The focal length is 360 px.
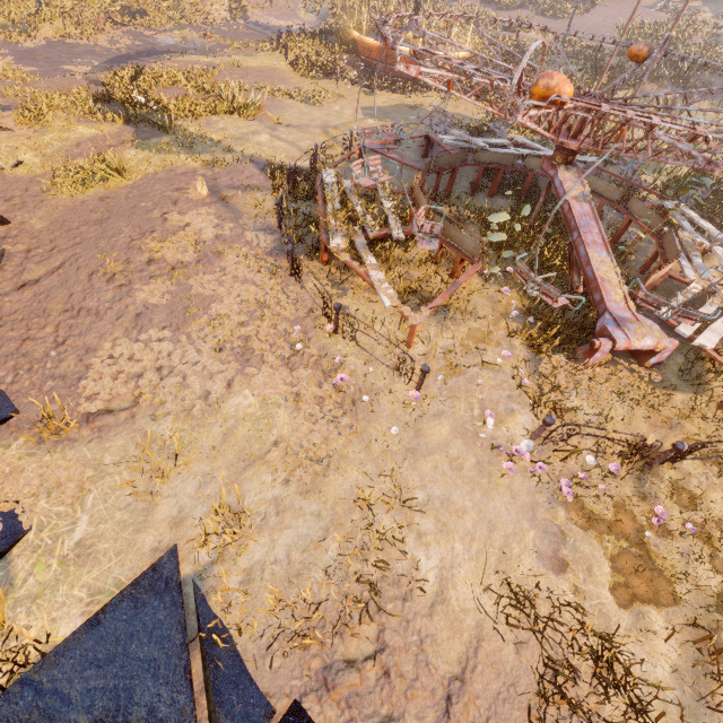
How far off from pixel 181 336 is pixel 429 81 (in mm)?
6454

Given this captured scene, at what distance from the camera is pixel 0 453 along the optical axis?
16.9 feet

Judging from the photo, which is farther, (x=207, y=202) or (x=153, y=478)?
(x=207, y=202)

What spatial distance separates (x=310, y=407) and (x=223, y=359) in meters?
1.81

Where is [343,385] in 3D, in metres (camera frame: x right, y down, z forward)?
(-0.30, 0.42, 6.23)

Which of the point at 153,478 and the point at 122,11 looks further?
the point at 122,11

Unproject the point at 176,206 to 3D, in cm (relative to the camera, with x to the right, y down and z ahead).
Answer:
(-479, -402, 937)

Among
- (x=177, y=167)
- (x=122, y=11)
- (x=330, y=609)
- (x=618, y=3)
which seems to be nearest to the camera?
(x=330, y=609)

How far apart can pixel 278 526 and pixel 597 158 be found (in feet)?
51.4

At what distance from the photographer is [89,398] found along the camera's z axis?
592 cm

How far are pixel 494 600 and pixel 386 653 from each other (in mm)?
1475

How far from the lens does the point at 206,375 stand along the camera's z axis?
6.11m

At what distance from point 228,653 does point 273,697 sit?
2.19ft

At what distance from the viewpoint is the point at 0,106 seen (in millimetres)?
12164

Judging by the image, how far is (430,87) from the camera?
21.0m

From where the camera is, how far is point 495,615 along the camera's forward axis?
4.37 metres

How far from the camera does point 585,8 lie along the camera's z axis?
36.4m

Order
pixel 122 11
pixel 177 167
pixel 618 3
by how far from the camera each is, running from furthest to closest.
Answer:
pixel 618 3 → pixel 122 11 → pixel 177 167

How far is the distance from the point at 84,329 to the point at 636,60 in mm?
15272

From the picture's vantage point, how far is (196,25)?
27000mm

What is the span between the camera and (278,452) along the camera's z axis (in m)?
5.38

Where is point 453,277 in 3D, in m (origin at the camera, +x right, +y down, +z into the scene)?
(2.18, -2.00, 8.57)

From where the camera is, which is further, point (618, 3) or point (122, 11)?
point (618, 3)
